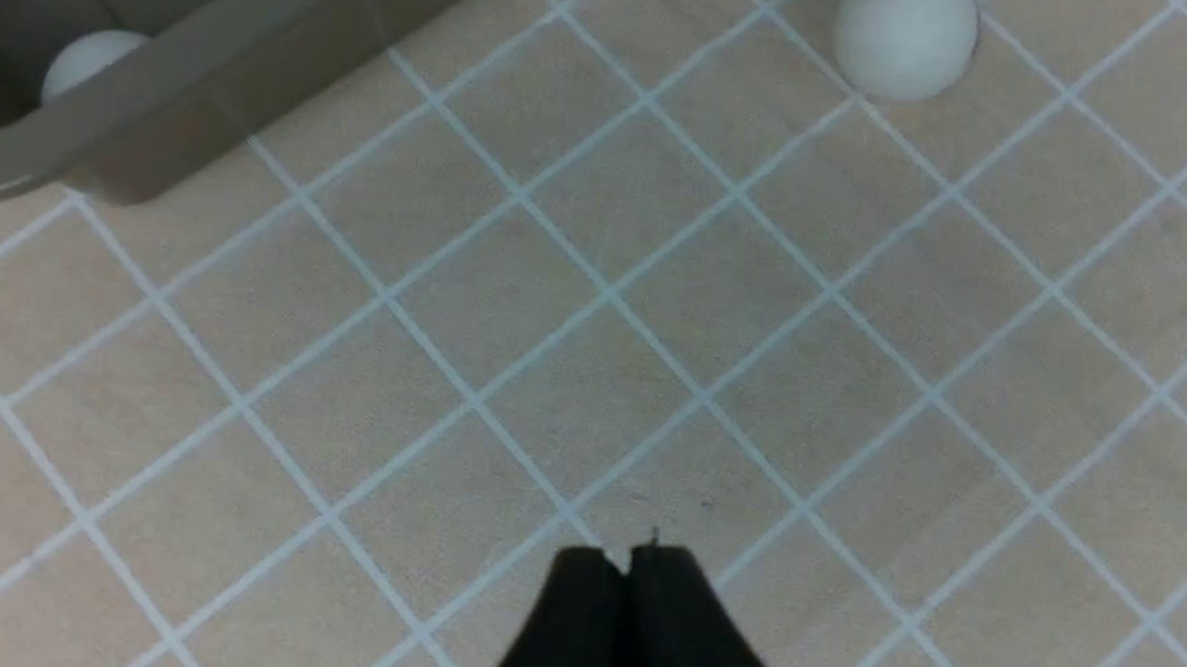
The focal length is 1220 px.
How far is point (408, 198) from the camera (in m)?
0.348
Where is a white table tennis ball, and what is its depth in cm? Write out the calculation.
Pixel: (908, 6)
Edges: (834, 28), (977, 28)
Span in the image = 977 - 834 = 143 px
Actual span ≈ 3.8 cm
Distance = focal length · actual span / span in the image = 1220 · 3.8 / 143 = 32.4 cm
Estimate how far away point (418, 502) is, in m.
0.319
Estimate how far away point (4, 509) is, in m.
0.316
